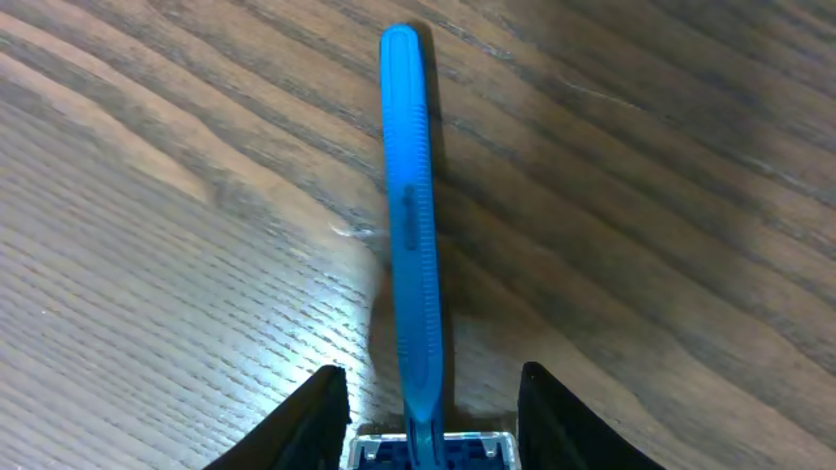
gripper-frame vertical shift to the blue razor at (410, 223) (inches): 1.3 up
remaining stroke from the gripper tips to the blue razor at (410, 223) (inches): 0.7
